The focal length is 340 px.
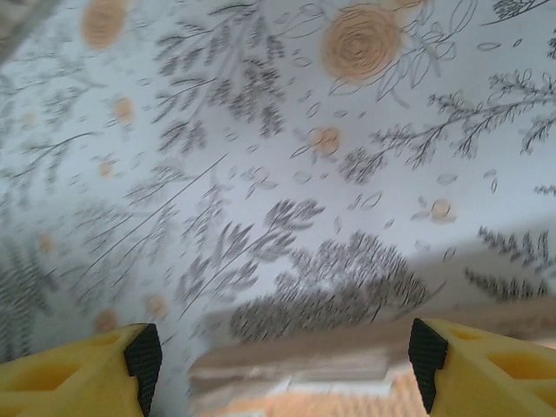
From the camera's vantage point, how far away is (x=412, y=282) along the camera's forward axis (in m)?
0.163

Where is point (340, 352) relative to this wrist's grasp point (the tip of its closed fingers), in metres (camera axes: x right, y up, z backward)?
(0.026, -0.029, -0.059)

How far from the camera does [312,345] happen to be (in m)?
0.161

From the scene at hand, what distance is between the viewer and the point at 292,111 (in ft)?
0.610

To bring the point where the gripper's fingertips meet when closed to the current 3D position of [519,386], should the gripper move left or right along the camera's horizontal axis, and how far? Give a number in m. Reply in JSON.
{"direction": "right", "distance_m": 0.041}

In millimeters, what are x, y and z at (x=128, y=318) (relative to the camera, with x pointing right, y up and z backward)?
(-100, -72, -221)

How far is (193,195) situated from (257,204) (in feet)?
0.141

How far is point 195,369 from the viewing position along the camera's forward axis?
0.561ft

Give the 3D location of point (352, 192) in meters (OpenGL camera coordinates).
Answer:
(0.037, 0.008, -0.174)

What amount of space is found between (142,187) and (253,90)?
95 millimetres

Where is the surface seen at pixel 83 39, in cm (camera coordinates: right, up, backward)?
(-14.1, 12.1, -24.0)

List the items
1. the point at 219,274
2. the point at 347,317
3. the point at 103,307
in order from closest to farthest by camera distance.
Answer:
1. the point at 347,317
2. the point at 219,274
3. the point at 103,307

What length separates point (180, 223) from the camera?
8.23 inches

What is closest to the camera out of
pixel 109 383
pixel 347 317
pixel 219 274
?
pixel 109 383

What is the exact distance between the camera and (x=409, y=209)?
16.5 centimetres

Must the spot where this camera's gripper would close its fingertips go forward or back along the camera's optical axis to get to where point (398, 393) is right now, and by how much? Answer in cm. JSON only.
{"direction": "forward", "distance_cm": 4.8}

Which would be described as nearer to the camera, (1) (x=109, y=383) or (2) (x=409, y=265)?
(1) (x=109, y=383)

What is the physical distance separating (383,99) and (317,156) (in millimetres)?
44

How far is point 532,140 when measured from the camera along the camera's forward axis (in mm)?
148

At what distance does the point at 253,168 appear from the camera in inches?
7.60

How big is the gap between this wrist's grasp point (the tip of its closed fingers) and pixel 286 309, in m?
0.094

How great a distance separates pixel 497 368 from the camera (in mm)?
65

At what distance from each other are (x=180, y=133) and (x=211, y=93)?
0.031 meters

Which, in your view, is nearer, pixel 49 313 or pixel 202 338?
pixel 202 338

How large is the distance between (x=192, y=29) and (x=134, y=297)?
0.571ft

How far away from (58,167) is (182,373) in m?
0.171

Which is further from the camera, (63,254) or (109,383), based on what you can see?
(63,254)
